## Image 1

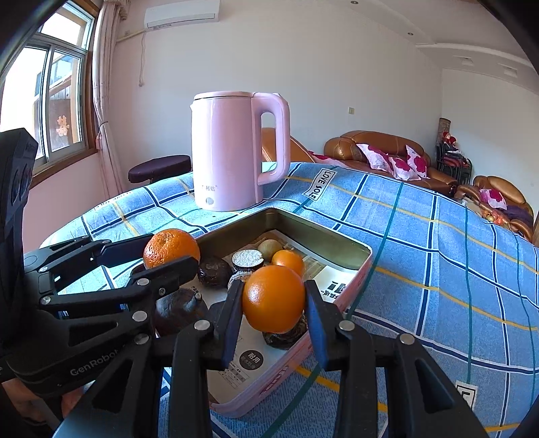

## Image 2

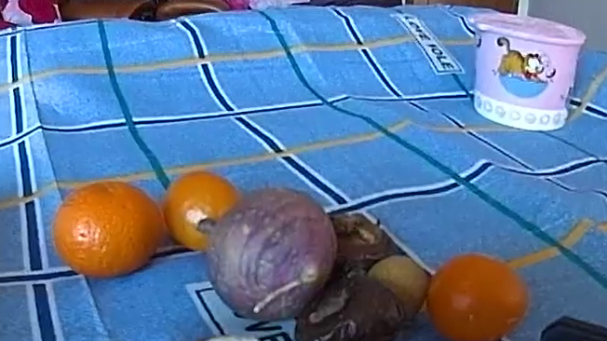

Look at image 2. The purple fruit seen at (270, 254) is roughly 1.8 inches across.
